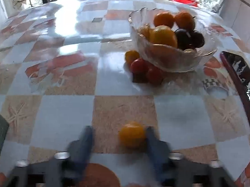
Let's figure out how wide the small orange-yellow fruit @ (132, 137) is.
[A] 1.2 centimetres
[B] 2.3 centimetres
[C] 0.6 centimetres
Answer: [B]
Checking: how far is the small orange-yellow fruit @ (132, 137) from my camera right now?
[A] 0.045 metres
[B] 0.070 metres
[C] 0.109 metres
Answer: [C]
